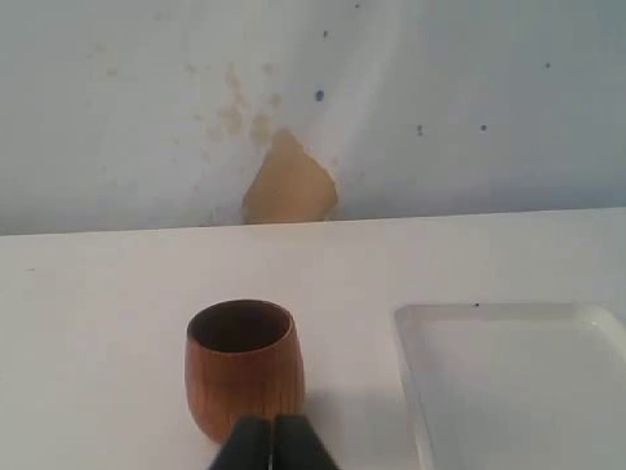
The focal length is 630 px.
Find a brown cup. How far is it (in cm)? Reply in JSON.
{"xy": [244, 364], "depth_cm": 36.0}
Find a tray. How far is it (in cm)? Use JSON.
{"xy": [547, 412], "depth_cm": 42.4}
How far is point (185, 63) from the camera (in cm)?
70.7
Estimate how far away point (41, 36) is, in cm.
69.0
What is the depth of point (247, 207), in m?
0.793
